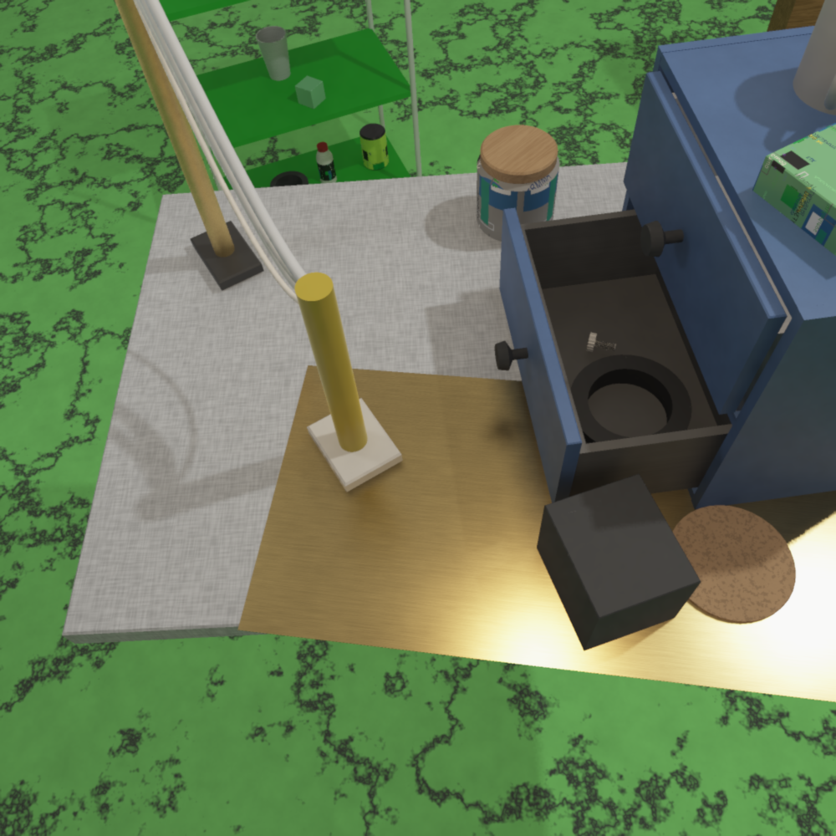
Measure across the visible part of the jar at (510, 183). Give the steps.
Real span: about 8.5 cm
Edge pixels: (476, 183), (557, 183)
Span in pixels = 557 - 476 = 81 px
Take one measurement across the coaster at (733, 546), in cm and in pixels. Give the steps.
Real span: about 10.2 cm
Edge pixels: (724, 505), (750, 622)
Span in pixels = sqrt((750 - 724)^2 + (622 - 505)^2) = 120 px
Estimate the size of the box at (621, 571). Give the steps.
Real span: about 11.8 cm
Edge pixels: (585, 491), (647, 627)
Span in pixels = sqrt((647 - 585)^2 + (627 - 491)^2) = 149 px
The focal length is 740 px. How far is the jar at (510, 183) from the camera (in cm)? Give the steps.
Depth = focal length * real span / span in pixels = 740 * 8.5 / 81 = 77.7 cm
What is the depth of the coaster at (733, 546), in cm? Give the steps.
Depth = focal length * real span / span in pixels = 740 * 10.2 / 120 = 62.9 cm
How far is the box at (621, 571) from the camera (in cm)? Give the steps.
Depth = focal length * real span / span in pixels = 740 * 11.8 / 149 = 58.6 cm
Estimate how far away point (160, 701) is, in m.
1.402
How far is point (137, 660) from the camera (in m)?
1.447
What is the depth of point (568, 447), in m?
0.568
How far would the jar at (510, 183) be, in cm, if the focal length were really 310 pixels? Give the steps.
Depth = focal length * real span / span in pixels = 310 * 8.5 / 81 = 32.5 cm
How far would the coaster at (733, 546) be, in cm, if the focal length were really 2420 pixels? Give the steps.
Depth = focal length * real span / span in pixels = 2420 * 10.2 / 120 = 205.7 cm
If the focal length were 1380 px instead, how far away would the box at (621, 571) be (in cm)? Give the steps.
Depth = focal length * real span / span in pixels = 1380 * 11.8 / 149 = 109.3 cm
